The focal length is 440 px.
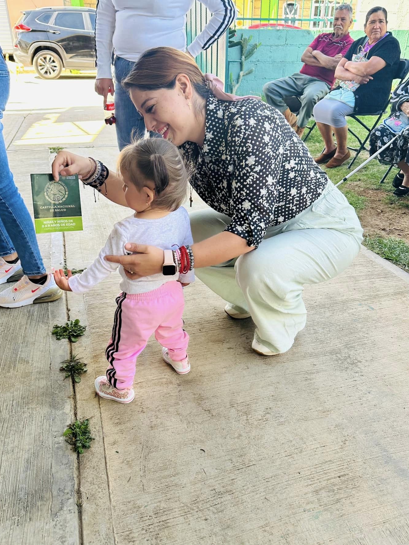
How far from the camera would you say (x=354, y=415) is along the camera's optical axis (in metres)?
1.76

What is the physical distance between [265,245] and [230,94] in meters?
0.62

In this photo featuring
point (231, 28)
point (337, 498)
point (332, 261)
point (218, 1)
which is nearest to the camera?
point (337, 498)

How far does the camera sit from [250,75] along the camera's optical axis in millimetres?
7399

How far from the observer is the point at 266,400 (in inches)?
71.8

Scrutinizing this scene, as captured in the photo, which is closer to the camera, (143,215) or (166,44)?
(143,215)

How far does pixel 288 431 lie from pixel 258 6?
23.6 ft

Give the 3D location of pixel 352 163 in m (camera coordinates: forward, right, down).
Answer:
(5.14, 1.73, -1.27)

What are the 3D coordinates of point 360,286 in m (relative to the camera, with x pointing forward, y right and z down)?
(2.67, 0.95, 0.08)

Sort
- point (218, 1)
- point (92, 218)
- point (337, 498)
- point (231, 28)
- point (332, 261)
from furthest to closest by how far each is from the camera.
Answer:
point (231, 28) → point (92, 218) → point (218, 1) → point (332, 261) → point (337, 498)

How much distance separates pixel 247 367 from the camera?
201cm

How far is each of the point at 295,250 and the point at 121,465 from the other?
3.55ft

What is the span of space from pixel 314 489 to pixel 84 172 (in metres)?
1.52

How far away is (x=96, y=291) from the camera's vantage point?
8.39 feet

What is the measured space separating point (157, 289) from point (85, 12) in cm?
1217

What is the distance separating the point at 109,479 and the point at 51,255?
5.98ft

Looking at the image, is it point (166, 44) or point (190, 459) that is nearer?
point (190, 459)

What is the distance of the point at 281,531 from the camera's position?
52.9 inches

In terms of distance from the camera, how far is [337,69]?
5150 mm

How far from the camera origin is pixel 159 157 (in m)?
1.47

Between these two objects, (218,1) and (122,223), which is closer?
(122,223)

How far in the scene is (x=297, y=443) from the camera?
5.37 ft

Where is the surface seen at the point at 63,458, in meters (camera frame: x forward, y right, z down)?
(1.54, -0.49, 0.65)
